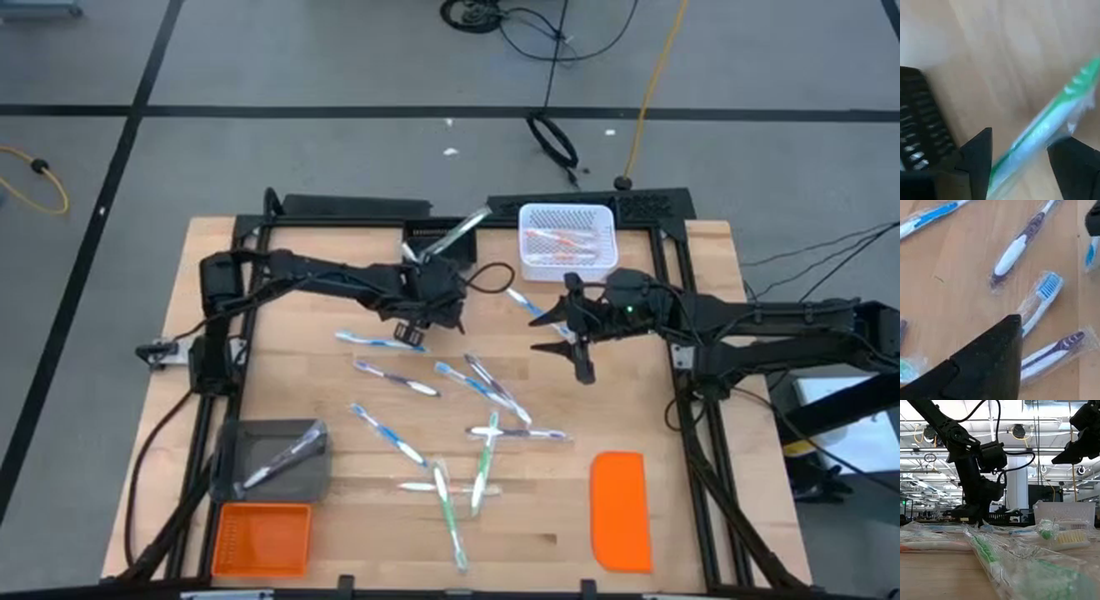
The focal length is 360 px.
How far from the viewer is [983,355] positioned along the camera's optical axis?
0.256 feet

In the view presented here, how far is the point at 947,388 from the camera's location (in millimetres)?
65

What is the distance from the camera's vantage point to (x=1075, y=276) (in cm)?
34.3

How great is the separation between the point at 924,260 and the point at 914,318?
0.233 feet

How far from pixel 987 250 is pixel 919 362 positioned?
0.478 ft

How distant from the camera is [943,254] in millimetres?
369

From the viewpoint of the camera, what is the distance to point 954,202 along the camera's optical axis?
16.34 inches

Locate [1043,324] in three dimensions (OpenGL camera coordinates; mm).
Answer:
(38, -21, -311)

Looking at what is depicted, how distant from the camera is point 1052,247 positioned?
1.216 ft

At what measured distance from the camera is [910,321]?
31.8 centimetres

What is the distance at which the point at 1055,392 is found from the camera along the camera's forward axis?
10.69 inches

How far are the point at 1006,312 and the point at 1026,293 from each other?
2.8 centimetres

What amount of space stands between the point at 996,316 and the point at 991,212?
5.80 inches

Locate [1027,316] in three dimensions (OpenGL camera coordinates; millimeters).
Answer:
(25, -14, -312)

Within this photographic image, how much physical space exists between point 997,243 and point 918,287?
93 mm

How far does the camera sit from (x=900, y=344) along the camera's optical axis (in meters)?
0.30

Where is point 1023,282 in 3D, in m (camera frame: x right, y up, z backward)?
(0.023, 0.017, -0.342)
